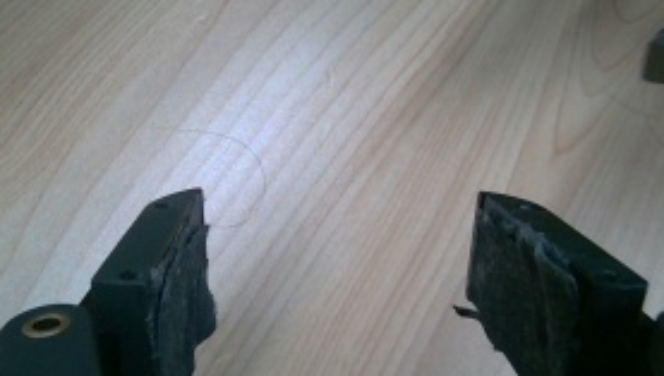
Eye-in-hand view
The spot at x=274, y=176 from the spot at x=490, y=29, distance? (in metres) Approximately 0.106 metres.
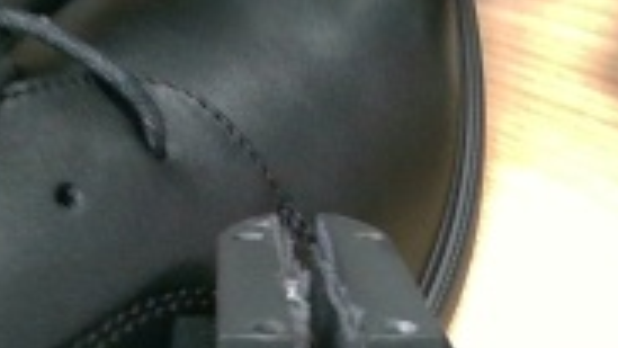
The spot at x=180, y=157 from the spot at x=62, y=82, distance? (in metres) Approximately 0.022 metres.
